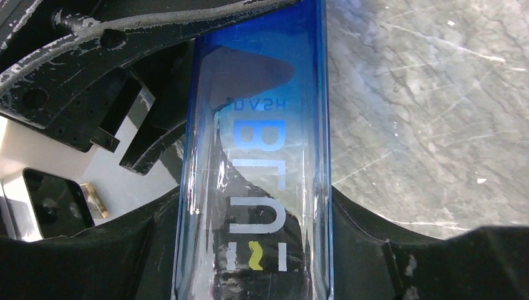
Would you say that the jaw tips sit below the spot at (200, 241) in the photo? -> No.
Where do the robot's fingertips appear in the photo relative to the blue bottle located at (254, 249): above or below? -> Above.
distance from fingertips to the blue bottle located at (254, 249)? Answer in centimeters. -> ~4.8 centimeters.
